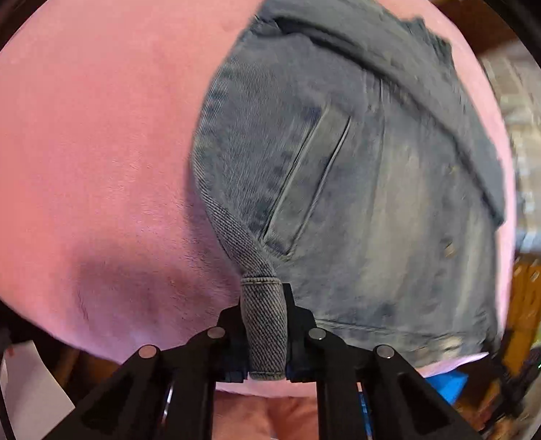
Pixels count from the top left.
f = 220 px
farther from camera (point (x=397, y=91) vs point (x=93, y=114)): point (x=397, y=91)
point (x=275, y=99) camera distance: 13.5 centimeters
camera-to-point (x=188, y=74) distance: 12.5 centimeters
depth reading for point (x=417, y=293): 17.0 centimeters
